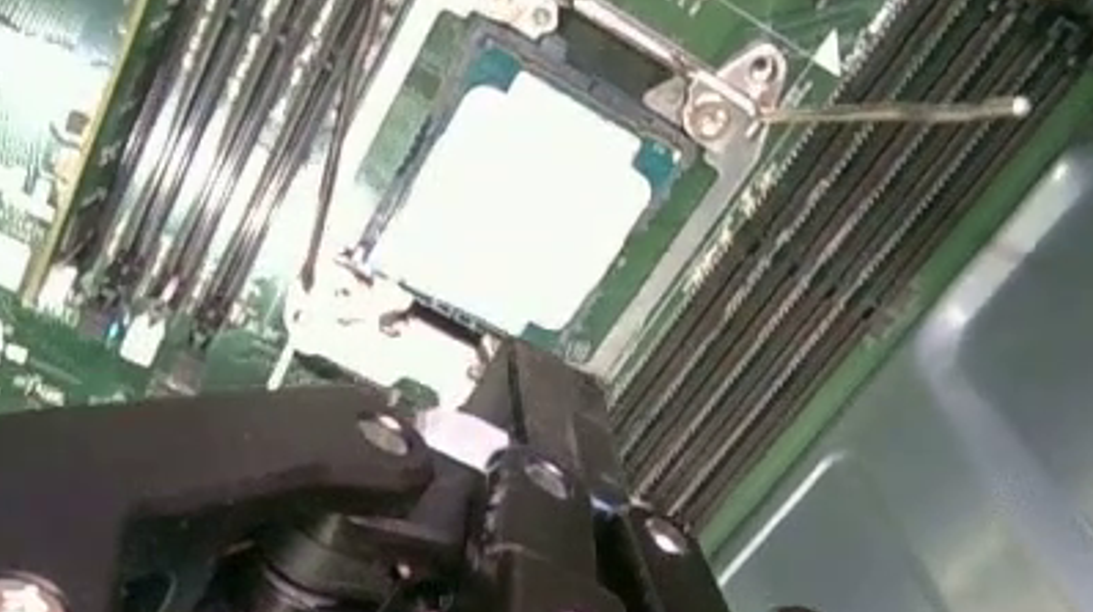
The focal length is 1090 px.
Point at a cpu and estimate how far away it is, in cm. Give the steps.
Position in the image: (536, 196)
Endpoints: (461, 308), (583, 106)
Span in pixels = sqrt((583 - 461)**2 + (308 - 106)**2) = 236 px
Actual span ~ 4.9 cm
Distance from the camera = focal length * actual span / span in pixels = 1090 * 4.9 / 236 = 22.6 cm
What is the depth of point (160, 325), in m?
0.233
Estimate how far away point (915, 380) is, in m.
0.238
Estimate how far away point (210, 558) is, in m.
0.098
